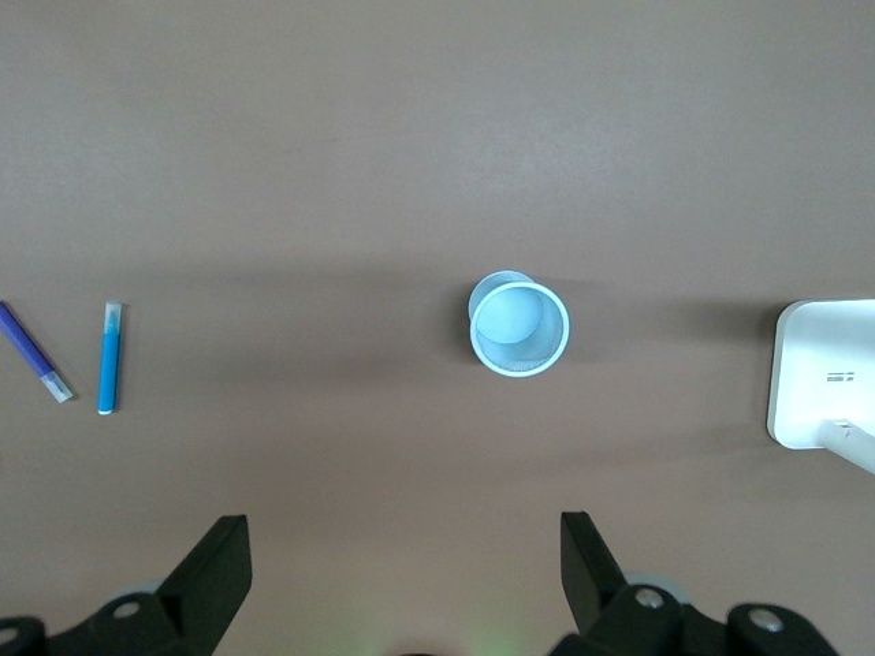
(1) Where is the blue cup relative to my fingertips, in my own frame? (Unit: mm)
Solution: To get to the blue cup: 103 mm to the right, 13 mm up and 417 mm forward.
